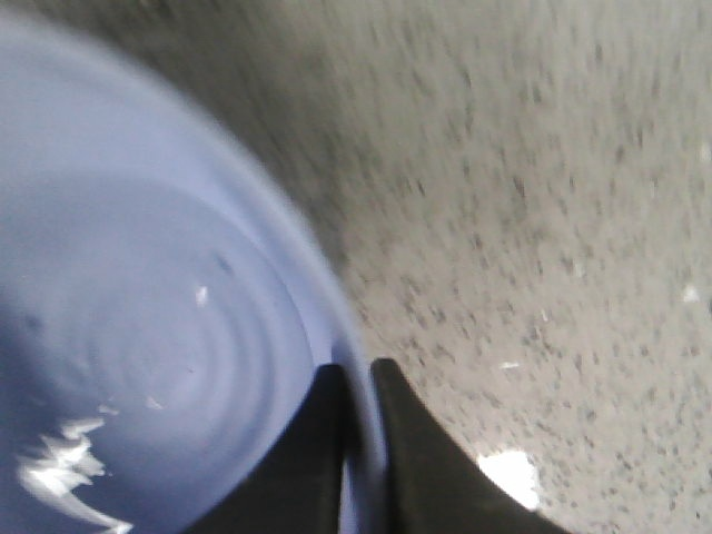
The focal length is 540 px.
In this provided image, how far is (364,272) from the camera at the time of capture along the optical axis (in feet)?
0.529

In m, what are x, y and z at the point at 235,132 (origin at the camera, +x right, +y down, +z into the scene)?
(-0.036, -0.035, 0.158)

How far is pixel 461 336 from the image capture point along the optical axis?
0.534ft

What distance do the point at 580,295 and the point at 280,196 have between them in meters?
0.093

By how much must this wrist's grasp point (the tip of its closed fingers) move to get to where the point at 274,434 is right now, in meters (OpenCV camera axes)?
(-0.024, 0.017, 0.032)

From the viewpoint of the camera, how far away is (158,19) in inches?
6.11

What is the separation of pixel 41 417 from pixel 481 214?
0.134 metres

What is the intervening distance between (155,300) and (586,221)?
12.5cm

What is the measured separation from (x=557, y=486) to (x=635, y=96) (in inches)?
4.65

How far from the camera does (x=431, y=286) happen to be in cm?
16.2

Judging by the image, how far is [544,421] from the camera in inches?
6.49

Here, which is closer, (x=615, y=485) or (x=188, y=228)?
(x=188, y=228)

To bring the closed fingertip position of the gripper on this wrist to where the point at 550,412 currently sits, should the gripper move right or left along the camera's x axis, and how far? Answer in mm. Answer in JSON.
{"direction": "right", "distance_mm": 56}

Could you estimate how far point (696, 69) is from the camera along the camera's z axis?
6.32 inches

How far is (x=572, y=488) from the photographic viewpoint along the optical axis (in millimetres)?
166

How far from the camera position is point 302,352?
14.9 centimetres

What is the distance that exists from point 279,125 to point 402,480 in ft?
0.370

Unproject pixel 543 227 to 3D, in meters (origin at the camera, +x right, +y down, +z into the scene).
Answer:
(0.054, -0.008, 0.162)

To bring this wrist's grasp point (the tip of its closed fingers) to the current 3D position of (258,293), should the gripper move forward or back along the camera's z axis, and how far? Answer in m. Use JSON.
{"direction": "forward", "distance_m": 0.031}

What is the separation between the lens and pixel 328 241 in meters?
0.160

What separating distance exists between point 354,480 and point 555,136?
0.113 metres

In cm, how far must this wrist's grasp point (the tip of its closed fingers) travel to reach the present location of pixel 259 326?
4.4

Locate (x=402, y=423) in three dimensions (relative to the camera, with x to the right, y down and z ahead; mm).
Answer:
(7, 27, 87)
